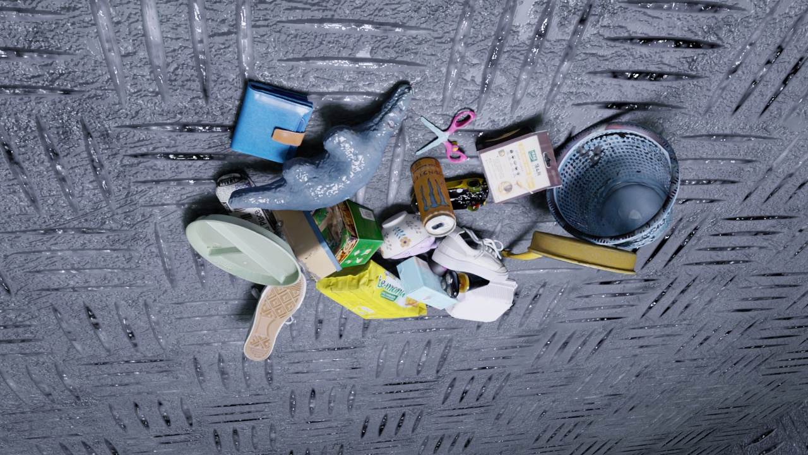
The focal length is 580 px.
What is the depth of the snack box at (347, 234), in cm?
111.7
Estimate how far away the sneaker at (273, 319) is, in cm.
128.6
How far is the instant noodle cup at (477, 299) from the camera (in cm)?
141.9
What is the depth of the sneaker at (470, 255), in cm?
125.1
